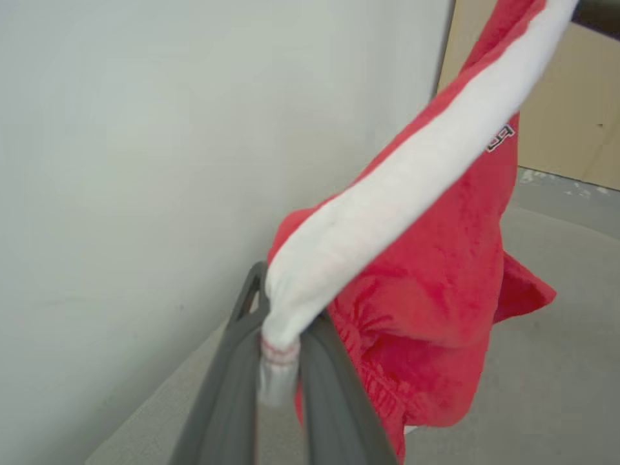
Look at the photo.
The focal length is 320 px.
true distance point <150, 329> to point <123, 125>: 31.9 centimeters
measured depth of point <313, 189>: 64.7 centimeters
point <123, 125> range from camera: 32.4 centimeters
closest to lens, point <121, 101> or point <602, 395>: point <121, 101>
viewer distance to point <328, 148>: 62.4 centimeters
